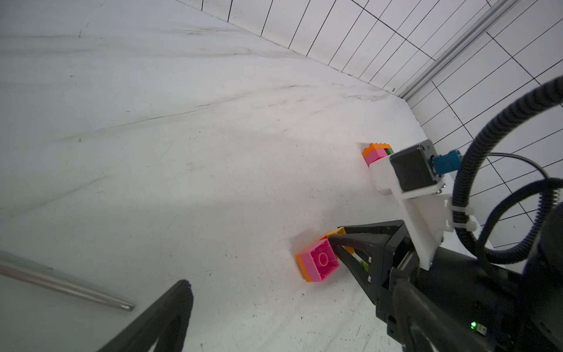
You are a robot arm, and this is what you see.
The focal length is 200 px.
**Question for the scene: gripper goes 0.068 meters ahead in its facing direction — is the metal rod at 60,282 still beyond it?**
No.

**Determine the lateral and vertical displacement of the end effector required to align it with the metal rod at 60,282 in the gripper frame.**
0.160 meters left / 0.035 meters down.

